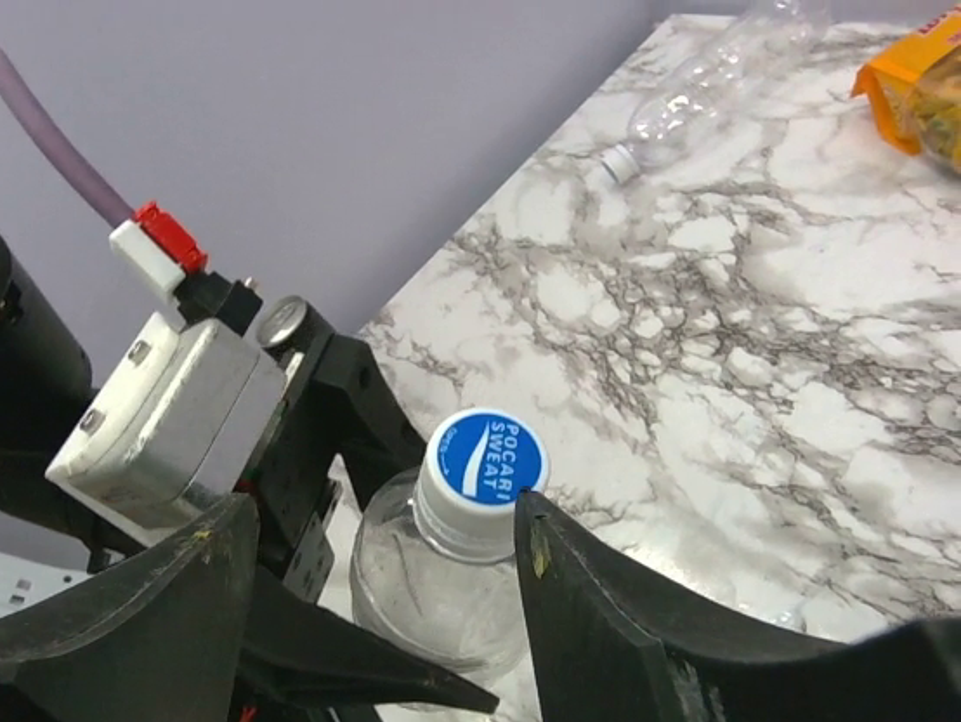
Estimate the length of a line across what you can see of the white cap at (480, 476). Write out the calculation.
True span ≈ 3.7 cm
Edges: (445, 551), (510, 415)
Apparent span = √((510 - 445)² + (551 - 415)²) = 151 px
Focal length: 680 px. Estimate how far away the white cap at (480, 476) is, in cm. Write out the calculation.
Distance from the camera = focal length × true span / apparent span = 680 × 3.7 / 151 = 16.7 cm
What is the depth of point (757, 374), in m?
0.47
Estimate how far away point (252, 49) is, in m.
0.61
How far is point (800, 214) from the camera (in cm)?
52.5
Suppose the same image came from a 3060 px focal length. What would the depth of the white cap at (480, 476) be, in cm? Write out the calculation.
Distance from the camera = focal length × true span / apparent span = 3060 × 3.7 / 151 = 75.0 cm
